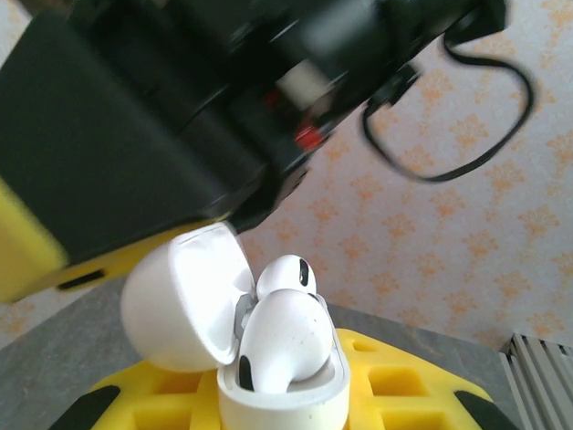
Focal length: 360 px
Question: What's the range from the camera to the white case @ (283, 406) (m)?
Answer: 0.049 m

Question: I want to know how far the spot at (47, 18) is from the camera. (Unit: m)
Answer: 0.074 m

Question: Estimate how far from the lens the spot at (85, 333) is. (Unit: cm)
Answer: 53.5 cm

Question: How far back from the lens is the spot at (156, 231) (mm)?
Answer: 74 mm

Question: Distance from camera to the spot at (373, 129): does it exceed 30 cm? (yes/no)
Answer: yes

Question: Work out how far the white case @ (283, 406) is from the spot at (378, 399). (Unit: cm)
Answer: 1.9 cm

